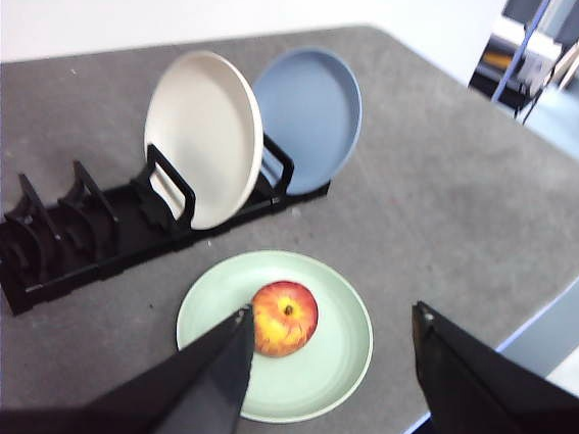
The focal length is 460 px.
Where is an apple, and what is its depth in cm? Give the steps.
Pixel: (284, 305)
Edges: (283, 280), (288, 354)
Apparent span = √((288 - 283)² + (354 - 280)²) = 74 px
Real span ≈ 7.2 cm
Distance from the camera = focal length · real span / apparent span = 460 · 7.2 / 74 = 44.8 cm
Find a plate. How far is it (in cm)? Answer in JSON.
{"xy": [202, 122], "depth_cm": 55.5}
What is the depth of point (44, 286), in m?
0.455
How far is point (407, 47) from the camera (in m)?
1.138
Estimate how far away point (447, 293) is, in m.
0.601
